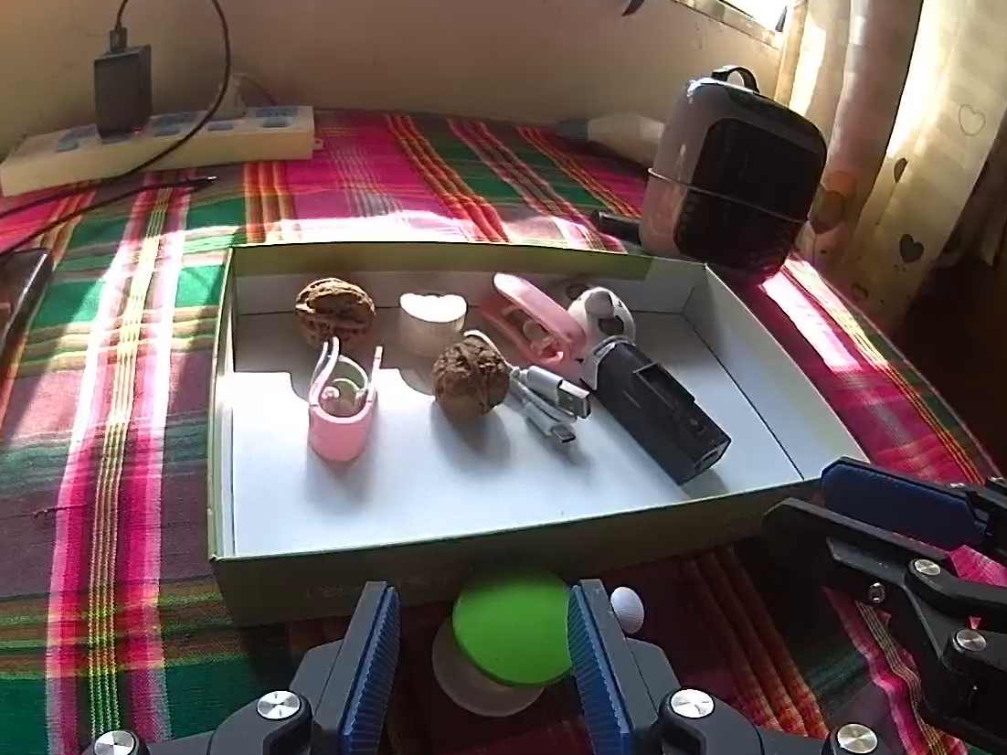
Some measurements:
Pulled directly away from the camera, would the walnut at (470, 374) lead the way ahead of the green round lid at (510, 622)? Answer: Yes.
Scrolling through this picture from its upper end, which of the green round lid at (510, 622) or the walnut at (470, 374) do you come across first? Answer: The walnut.
For which would a laser rangefinder at the camera measure a shorter light flight time: the green round lid at (510, 622) or the walnut at (470, 374)? Answer: The green round lid.
